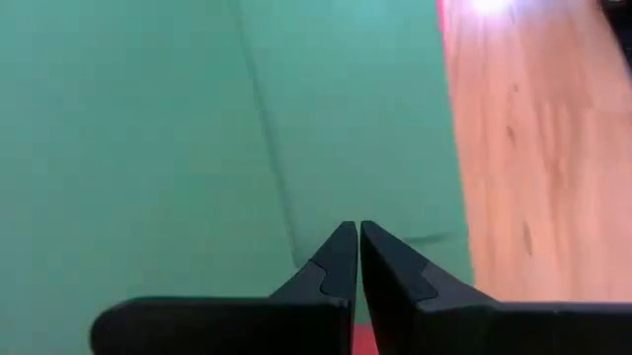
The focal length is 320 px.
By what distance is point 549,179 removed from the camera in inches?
5.66

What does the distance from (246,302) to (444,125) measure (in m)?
0.147

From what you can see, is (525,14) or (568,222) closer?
(568,222)

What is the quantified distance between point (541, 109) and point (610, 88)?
4.8 centimetres

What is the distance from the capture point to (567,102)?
0.169 metres

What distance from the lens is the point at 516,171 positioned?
14.6 centimetres

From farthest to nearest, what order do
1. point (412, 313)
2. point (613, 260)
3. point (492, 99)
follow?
point (492, 99) > point (613, 260) > point (412, 313)

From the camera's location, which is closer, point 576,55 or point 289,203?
point 289,203

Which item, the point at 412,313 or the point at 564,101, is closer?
the point at 412,313

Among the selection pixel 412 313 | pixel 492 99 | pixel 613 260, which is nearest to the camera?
pixel 412 313

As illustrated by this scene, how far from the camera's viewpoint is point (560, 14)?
20.7cm

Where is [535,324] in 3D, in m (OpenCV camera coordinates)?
(0.023, 0.015, 0.034)

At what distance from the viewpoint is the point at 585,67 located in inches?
7.19

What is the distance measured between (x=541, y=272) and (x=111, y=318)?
14.1cm

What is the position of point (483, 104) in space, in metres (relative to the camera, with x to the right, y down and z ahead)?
(0.086, -0.040, 0.166)

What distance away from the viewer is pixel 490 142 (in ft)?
0.503

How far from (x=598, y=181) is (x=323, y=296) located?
15.5 cm

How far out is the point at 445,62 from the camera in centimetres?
18.0

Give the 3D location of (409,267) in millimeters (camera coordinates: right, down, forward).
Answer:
(20, 19, 69)

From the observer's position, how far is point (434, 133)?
6.11 inches

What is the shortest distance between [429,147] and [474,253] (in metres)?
0.052

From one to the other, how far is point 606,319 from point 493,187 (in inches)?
4.64

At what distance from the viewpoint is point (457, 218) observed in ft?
0.437
